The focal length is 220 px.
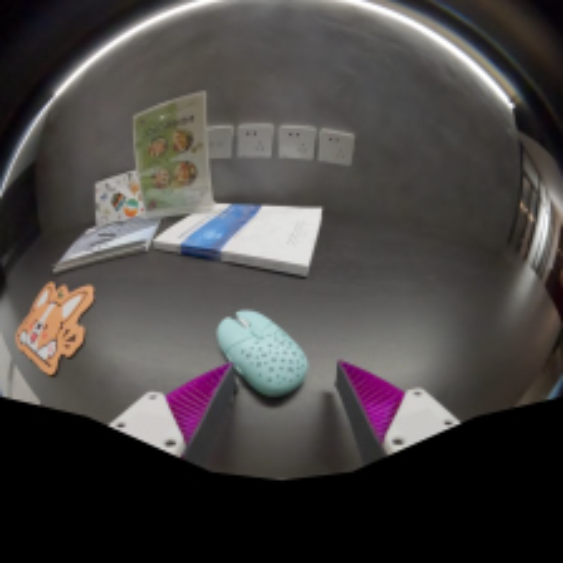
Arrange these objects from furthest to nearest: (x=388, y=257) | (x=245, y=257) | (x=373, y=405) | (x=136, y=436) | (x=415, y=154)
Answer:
(x=415, y=154), (x=388, y=257), (x=245, y=257), (x=373, y=405), (x=136, y=436)

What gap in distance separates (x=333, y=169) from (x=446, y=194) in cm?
38.9

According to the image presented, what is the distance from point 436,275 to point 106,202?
891 millimetres

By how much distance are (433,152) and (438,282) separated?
41.6cm

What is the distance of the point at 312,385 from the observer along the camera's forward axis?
0.192m

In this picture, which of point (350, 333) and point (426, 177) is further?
point (426, 177)

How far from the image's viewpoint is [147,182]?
1.455 ft

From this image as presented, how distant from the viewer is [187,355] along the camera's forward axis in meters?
0.209

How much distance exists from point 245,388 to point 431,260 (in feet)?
1.518

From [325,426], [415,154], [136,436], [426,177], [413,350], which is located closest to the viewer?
[136,436]

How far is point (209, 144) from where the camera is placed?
0.461m

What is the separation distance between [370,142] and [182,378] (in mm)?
622

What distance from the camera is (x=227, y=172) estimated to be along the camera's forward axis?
510 millimetres

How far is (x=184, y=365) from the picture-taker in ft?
0.650

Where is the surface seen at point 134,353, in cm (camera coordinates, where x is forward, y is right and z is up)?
(19.9, -16.8, -8.2)

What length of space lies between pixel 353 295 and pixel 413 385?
0.515 ft

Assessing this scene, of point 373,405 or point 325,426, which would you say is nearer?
point 373,405

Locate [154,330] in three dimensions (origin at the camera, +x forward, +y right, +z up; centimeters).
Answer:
(23.0, -15.4, -6.0)

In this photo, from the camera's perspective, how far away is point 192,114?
0.351m

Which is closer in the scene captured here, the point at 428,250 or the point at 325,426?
the point at 325,426

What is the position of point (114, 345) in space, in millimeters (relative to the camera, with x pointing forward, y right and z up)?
(200, -205, -79)

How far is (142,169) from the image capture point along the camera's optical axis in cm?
42.2

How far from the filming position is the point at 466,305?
293mm
